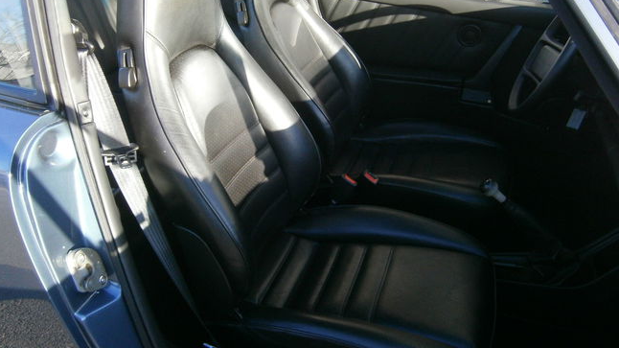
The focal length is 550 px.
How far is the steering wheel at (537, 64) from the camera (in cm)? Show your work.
Edge pixels: (566, 30), (511, 111)
Actual size ≈ 31.2 cm
Apparent size = √((566 - 511)² + (111 - 30)²) = 98 px
Distance = focal length · actual size / apparent size = 550 · 31.2 / 98 = 175.1 cm
